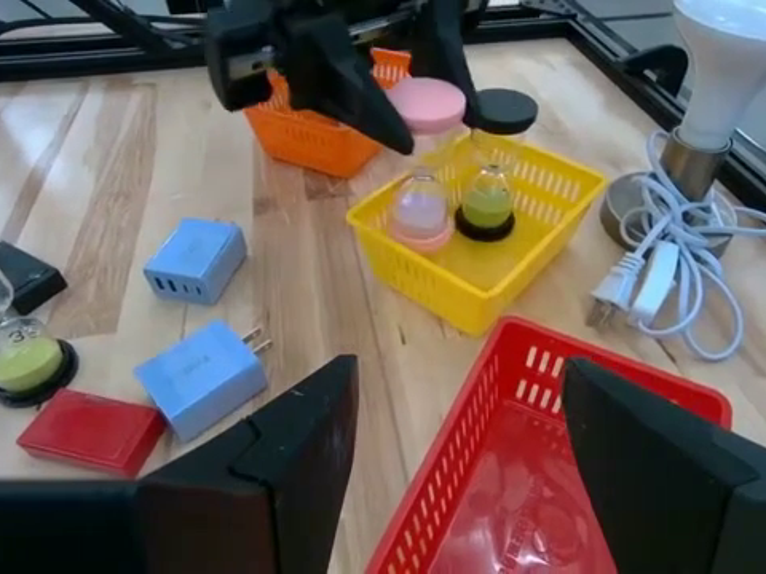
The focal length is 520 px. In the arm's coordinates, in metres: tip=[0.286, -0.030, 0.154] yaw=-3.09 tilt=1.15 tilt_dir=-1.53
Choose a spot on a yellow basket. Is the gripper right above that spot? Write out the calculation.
Yellow basket: pixel (549, 201)
Going straight down, the gripper lands: below the image
Error right in the image ≈ 0.091 m
Error up in the image ≈ 0.251 m
Image right, in the arm's axes = (cos(yaw), sin(yaw)) = (cos(-3.09), sin(-3.09)) = (-0.999, -0.052)
Image up, in the arm's axes = (-sin(yaw), cos(yaw)) = (0.052, -0.999)
Move = error right × image right + error up × image up = 0.091 × (-0.999, -0.052) + 0.251 × (0.052, -0.999) = (-0.078, -0.255) m
New position = tip + move = (0.286, -0.030) + (-0.078, -0.255) = (0.208, -0.285) m
Distance to move = √((-0.078)² + (-0.255)²) = 0.267 m
Lined up (within 0.02 m)? 0.267 ≥ 0.02, so no
